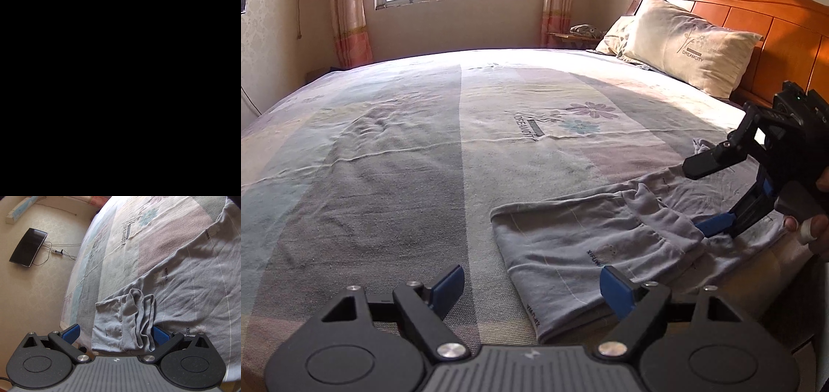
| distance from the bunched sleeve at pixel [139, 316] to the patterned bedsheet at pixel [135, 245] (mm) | 181 |
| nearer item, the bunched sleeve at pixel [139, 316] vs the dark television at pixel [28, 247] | bunched sleeve |
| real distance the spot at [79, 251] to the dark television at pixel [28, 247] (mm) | 1059 |
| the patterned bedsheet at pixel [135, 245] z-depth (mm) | 250 |
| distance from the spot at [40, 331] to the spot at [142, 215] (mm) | 1751 |
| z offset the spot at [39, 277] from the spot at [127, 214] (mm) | 1076 |
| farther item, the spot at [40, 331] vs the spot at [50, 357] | spot at [40, 331] |
